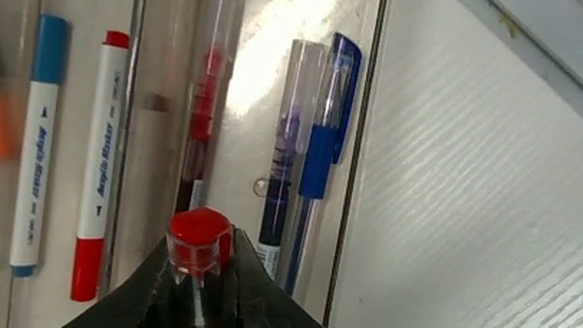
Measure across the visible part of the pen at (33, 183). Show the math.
True size ≈ 12.4 cm
Opposite edges: (22, 276), (54, 16)
Apparent size = sqrt((54 - 22)^2 + (276 - 16)^2) = 262 px
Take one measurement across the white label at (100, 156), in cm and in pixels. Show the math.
True size ≈ 8.6 cm
Opposite edges: (90, 238), (115, 48)
Apparent size = sqrt((115 - 90)^2 + (238 - 48)^2) = 192 px
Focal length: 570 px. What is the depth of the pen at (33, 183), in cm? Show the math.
Depth = focal length * true size / apparent size = 570 * 12.4 / 262 = 27.0 cm
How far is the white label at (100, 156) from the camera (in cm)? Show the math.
Depth = focal length * true size / apparent size = 570 * 8.6 / 192 = 25.5 cm
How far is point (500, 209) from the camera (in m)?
0.221
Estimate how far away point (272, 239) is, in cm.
23.7
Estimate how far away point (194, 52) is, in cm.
24.4
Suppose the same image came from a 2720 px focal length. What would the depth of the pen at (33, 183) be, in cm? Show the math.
Depth = focal length * true size / apparent size = 2720 * 12.4 / 262 = 128.7 cm
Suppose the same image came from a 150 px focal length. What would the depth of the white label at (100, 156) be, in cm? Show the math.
Depth = focal length * true size / apparent size = 150 * 8.6 / 192 = 6.7 cm
